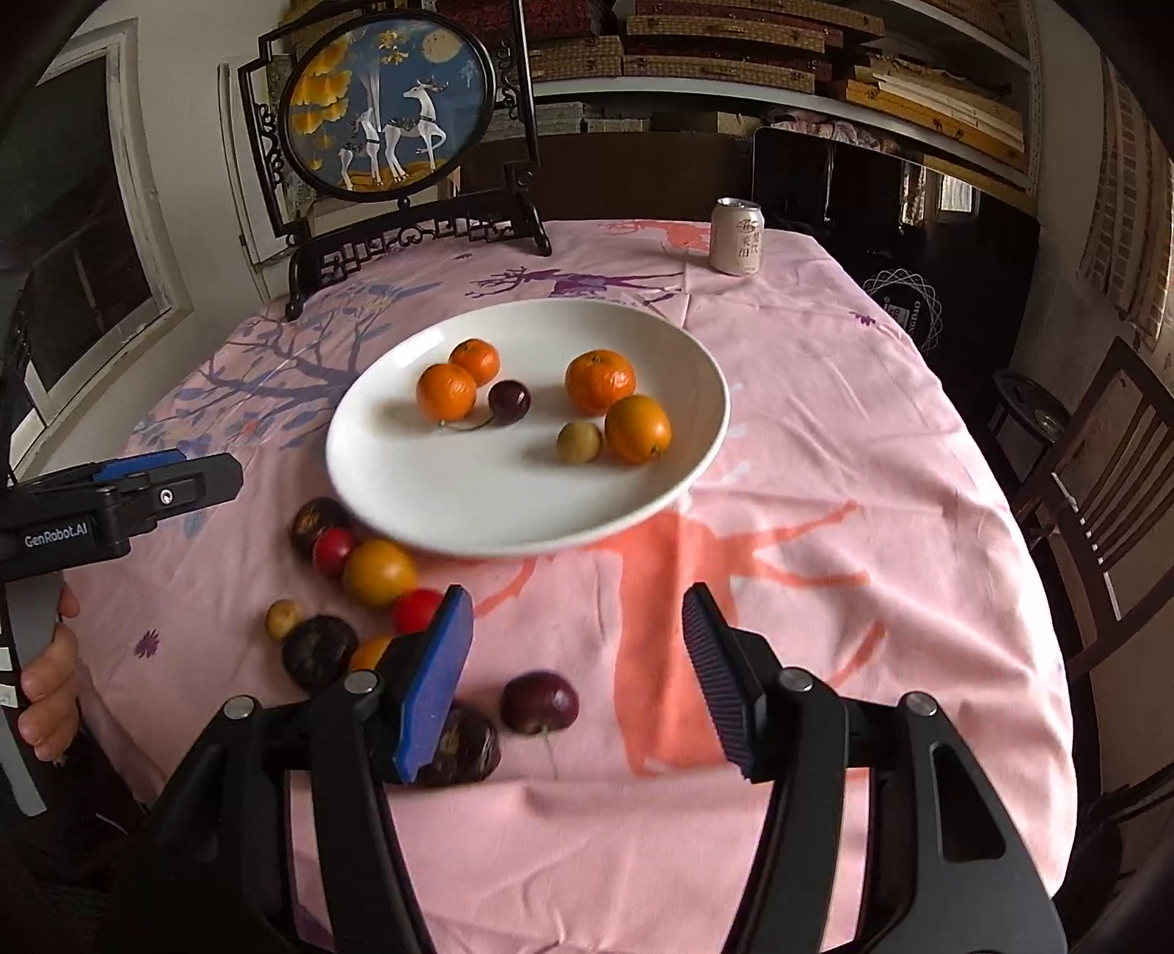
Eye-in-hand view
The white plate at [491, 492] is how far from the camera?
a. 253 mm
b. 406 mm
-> a
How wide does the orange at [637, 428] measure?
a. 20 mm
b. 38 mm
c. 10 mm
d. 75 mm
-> b
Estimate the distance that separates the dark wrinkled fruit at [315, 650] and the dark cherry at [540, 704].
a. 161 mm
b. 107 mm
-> b
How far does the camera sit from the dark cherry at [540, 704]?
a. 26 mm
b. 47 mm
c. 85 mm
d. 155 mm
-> d
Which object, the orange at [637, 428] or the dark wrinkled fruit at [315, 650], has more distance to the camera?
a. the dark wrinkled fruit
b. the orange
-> b
